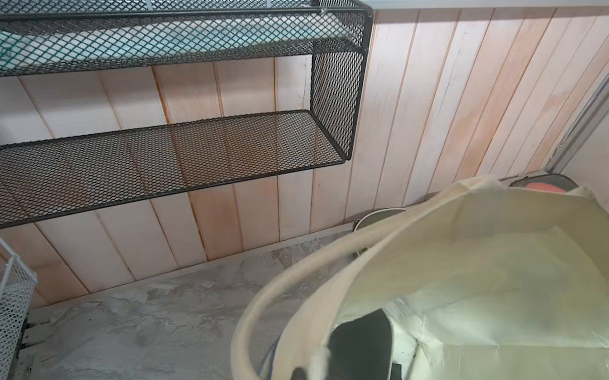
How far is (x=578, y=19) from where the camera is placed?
0.501m

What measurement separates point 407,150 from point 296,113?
0.861ft

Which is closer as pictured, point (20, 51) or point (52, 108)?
point (20, 51)

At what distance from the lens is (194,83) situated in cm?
35.9

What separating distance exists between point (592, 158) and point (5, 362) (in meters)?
1.055

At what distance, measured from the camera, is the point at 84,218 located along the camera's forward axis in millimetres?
406

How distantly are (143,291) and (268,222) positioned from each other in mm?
221

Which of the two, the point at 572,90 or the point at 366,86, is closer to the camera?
the point at 366,86

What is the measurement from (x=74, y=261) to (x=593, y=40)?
94.7cm

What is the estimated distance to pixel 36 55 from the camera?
0.182 metres

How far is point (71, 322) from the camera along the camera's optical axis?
16.93 inches

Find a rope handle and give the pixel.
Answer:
(251,314)

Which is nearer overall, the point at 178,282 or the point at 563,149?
the point at 178,282

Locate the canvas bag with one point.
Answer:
(519,283)

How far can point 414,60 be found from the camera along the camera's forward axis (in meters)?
0.445

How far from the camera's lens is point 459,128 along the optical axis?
0.558m

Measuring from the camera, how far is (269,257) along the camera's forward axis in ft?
1.688

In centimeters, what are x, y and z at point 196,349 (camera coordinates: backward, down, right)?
(-40.6, 21.0, -15.1)

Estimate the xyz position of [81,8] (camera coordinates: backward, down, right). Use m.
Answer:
(-0.254, -0.136, -0.177)
